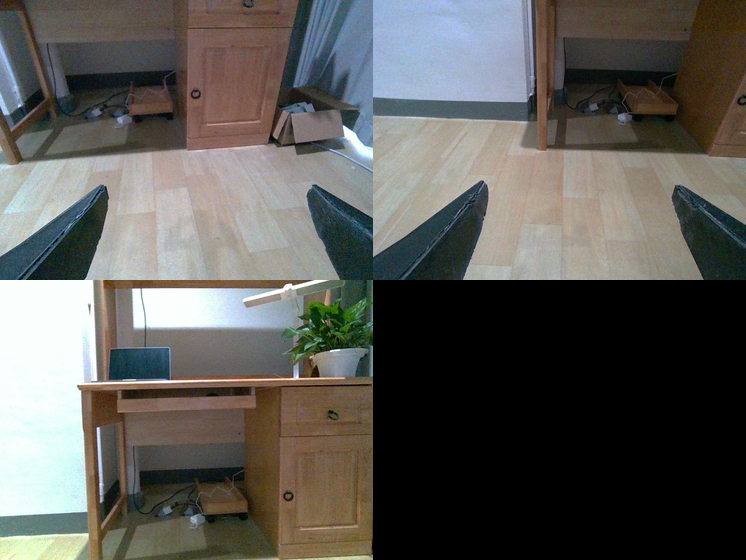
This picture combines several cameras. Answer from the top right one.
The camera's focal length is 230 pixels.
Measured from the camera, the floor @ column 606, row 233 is 68.8 centimetres away.
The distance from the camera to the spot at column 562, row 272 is 58.6 centimetres.
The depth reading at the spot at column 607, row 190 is 84.9 centimetres.
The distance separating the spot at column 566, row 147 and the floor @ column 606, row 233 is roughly 48.5 centimetres.
